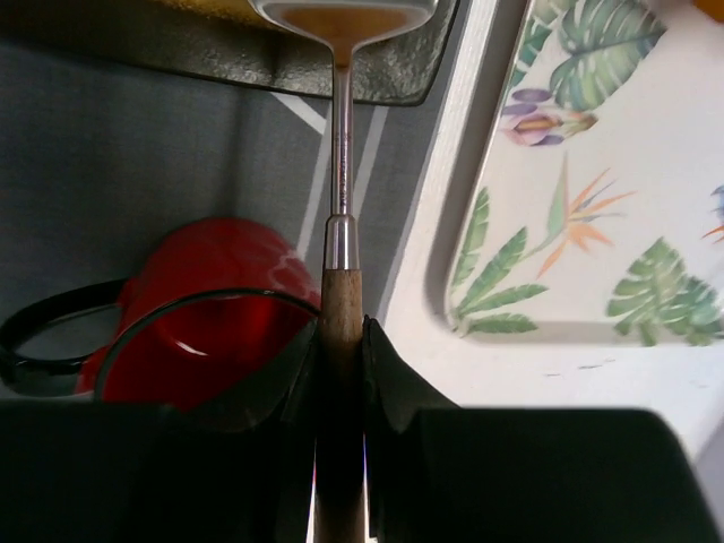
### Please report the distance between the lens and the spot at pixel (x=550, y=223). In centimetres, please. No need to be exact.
27

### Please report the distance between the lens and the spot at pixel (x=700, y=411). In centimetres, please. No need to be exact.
43

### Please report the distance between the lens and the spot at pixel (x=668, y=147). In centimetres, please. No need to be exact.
27

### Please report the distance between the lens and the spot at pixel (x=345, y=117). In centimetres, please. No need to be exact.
12

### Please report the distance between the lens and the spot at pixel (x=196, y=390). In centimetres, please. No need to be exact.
20

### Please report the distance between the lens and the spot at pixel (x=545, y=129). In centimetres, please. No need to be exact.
24

